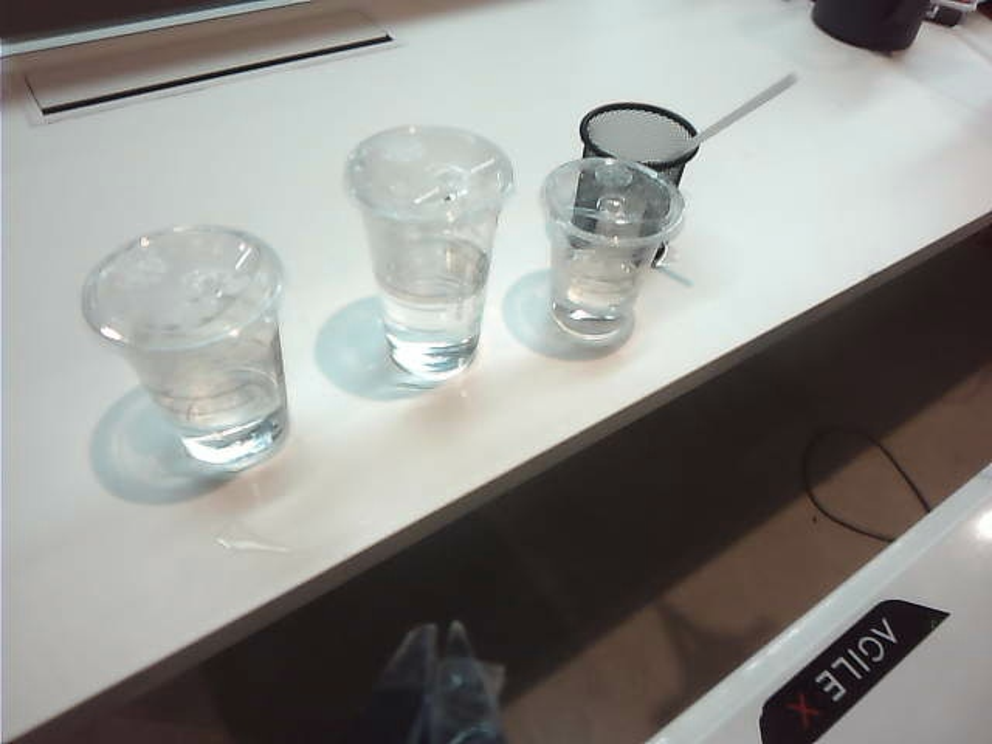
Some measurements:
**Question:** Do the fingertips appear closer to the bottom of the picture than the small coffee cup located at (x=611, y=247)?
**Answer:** yes

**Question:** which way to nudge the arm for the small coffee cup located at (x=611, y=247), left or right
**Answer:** right

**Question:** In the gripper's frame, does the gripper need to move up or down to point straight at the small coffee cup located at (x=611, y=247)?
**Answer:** down

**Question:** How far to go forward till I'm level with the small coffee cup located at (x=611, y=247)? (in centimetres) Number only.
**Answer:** 35.6

